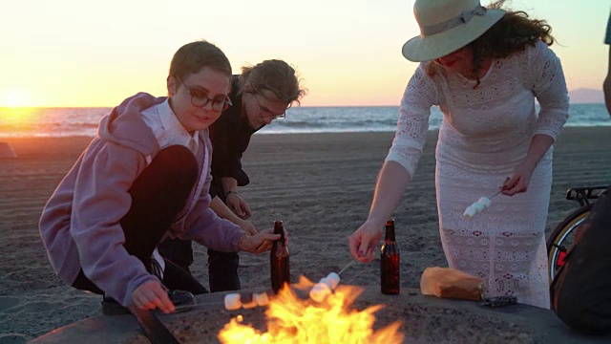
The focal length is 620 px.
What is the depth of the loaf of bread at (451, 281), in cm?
281.1
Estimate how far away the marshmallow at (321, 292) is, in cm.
275.6
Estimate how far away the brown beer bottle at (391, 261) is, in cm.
292.6
